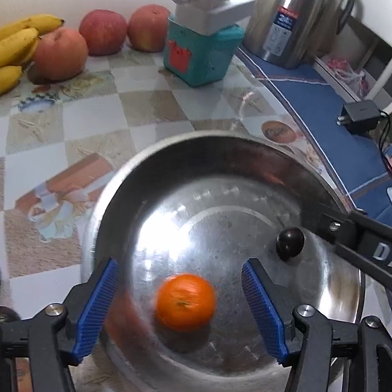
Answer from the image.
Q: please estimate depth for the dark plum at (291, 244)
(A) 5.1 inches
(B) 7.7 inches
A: B
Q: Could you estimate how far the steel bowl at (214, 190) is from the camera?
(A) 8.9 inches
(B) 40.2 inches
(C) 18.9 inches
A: A
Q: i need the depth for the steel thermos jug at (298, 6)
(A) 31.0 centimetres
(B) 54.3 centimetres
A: A
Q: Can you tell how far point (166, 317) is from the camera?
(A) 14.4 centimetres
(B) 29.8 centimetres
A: A
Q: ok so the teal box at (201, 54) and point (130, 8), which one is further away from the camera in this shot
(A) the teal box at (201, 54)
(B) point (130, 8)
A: B
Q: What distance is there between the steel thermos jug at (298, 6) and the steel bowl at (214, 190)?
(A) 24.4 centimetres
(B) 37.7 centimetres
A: B
